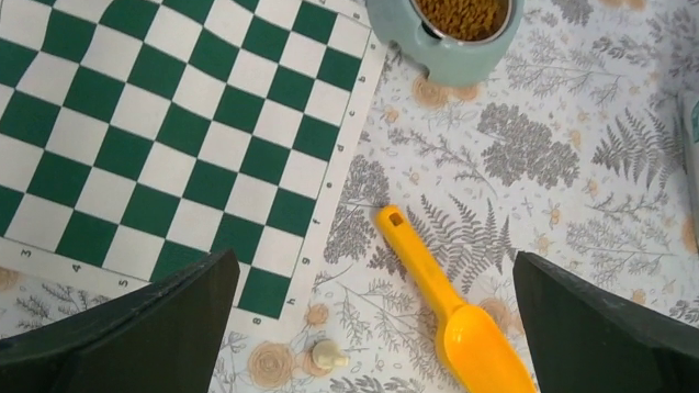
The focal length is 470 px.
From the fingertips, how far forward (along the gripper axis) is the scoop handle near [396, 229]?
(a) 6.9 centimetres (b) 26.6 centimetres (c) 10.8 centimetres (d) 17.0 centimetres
d
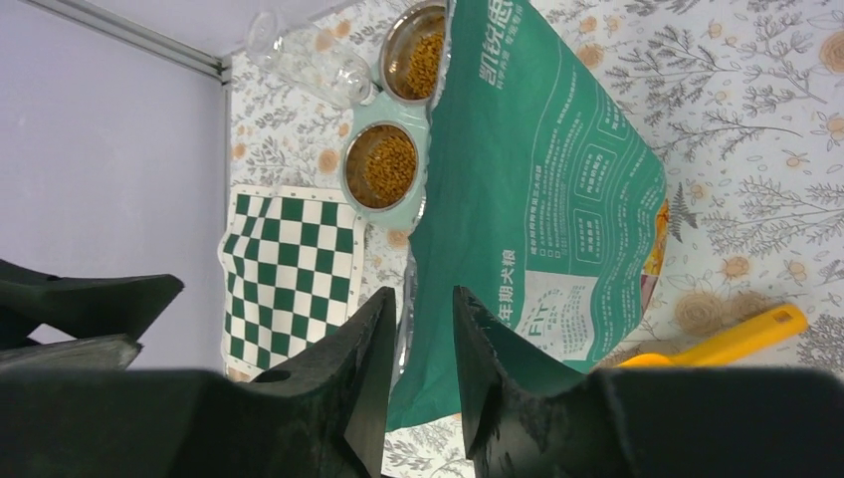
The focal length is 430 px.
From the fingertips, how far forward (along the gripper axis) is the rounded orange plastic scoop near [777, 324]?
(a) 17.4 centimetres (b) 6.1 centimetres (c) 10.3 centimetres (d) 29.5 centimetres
c
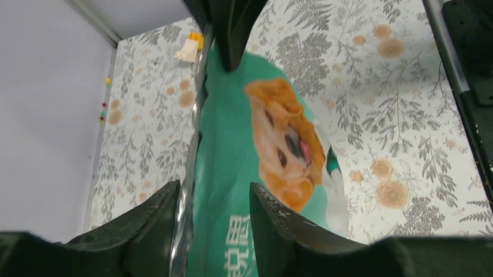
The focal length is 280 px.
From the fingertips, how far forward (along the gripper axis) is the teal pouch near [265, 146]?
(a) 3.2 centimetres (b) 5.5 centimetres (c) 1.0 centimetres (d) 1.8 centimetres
b
